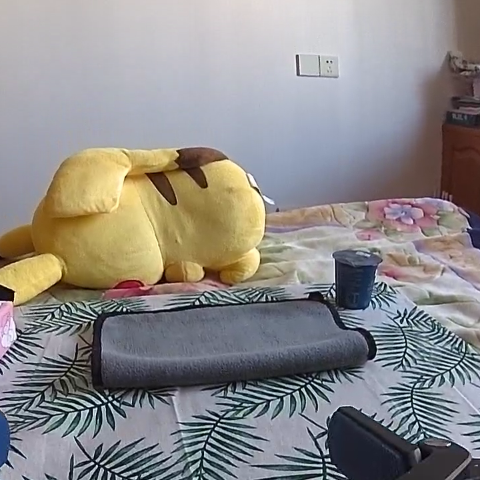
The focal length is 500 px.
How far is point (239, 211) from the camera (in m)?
0.778
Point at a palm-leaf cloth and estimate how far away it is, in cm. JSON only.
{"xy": [167, 449], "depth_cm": 38.5}
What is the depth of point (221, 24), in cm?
157.6
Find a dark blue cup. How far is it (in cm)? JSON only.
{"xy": [355, 279], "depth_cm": 61.7}
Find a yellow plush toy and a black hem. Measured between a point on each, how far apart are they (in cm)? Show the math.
Yellow plush toy: pixel (154, 225), depth ≈ 77.6 cm
Black hem: pixel (97, 355), depth ≈ 49.9 cm
Difference in the image plane ≈ 17.7 cm
Depth difference = 77.6 − 49.9 = 27.7 cm
Distance = √(difference in the image plane² + depth difference²) = √(17.7² + 27.7²) = 32.9 cm
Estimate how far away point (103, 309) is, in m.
0.656
